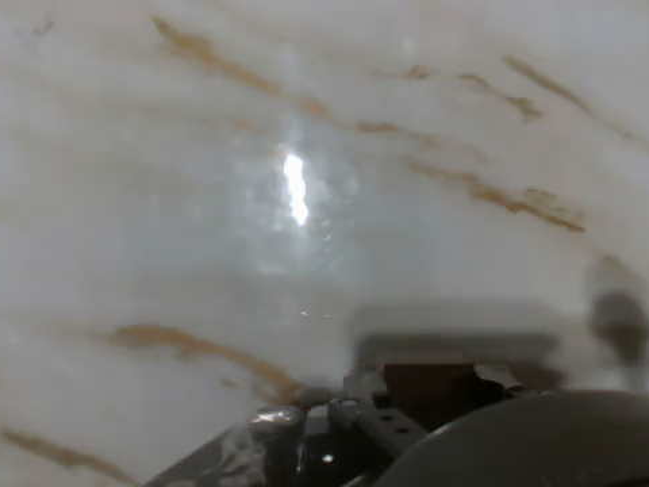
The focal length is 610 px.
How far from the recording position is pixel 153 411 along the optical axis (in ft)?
0.965

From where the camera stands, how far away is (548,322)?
29.7cm

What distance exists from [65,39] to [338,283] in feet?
0.584

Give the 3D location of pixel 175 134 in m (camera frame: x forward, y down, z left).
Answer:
(0.298, -0.053, 0.073)

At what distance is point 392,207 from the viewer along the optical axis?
0.978 ft

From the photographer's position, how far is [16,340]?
0.295m

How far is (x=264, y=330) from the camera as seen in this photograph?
0.970 feet

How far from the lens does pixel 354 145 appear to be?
0.980 ft

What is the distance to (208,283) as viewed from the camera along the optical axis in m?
0.296

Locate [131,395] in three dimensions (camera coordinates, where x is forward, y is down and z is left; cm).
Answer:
(29.4, 7.3, 9.3)

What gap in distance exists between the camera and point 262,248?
0.974ft

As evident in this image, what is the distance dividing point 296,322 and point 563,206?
5.55 inches

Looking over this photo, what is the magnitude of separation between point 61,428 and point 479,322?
0.680 ft

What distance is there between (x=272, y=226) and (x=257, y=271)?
23mm

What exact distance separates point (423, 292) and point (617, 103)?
13.2 centimetres

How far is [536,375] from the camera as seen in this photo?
296 millimetres

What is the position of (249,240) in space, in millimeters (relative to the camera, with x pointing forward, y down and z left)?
(297, -2, 37)

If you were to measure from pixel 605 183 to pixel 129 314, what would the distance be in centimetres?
23.9
